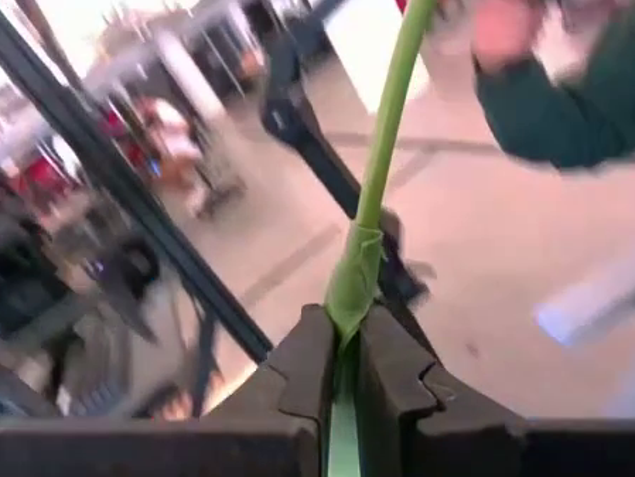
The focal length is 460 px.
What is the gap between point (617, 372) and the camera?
1.409m

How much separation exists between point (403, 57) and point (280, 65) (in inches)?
19.36

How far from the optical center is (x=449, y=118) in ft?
11.831

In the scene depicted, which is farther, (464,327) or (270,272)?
(270,272)

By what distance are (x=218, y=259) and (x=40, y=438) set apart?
3661 mm

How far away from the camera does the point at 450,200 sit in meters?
2.683

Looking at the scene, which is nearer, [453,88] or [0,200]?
[0,200]

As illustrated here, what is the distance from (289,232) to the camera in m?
3.342

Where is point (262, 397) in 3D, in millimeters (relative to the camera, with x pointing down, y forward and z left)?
(22, 63, 8)

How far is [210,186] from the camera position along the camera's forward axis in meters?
4.636

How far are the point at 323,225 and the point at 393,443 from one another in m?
3.100

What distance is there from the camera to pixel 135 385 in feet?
3.030

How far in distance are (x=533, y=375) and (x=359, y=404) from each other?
1661 mm

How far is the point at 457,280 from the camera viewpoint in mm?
2101

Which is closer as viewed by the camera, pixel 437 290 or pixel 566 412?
pixel 566 412

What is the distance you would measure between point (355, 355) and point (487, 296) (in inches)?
77.86

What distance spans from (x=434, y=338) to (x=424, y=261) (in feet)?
1.812

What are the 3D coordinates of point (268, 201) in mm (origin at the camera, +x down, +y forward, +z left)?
(-330, 4106, 450)

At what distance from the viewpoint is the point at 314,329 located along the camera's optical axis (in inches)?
3.54

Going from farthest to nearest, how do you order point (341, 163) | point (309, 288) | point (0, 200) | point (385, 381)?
point (309, 288)
point (341, 163)
point (0, 200)
point (385, 381)

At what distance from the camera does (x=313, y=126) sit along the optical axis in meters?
0.603

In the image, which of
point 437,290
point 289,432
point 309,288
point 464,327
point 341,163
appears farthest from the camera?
point 309,288

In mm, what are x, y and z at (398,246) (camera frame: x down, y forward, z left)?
(14, 736, -127)
